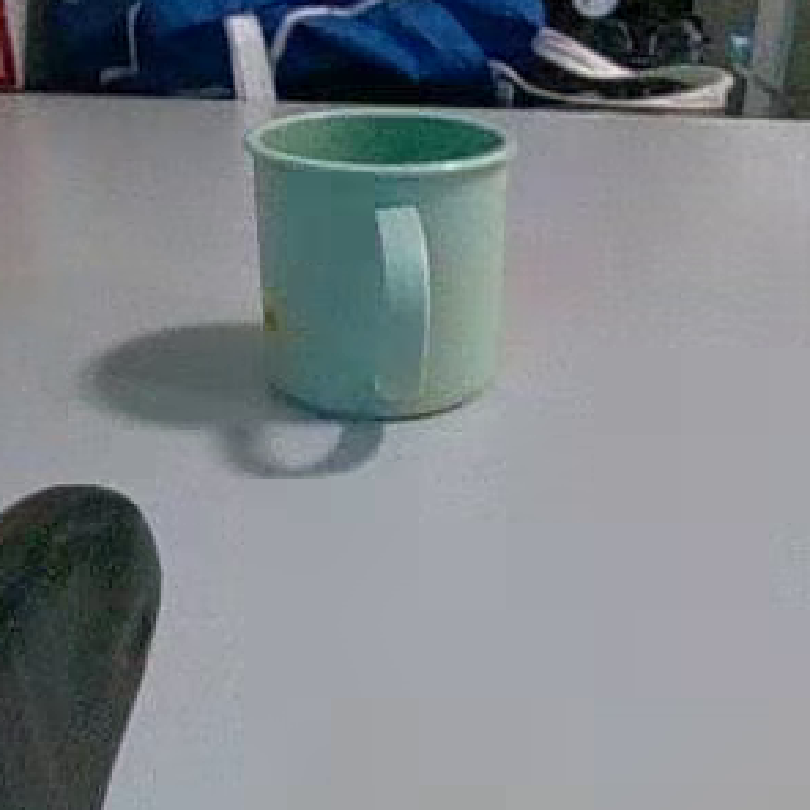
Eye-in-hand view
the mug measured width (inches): 2.9
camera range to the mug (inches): 12.1
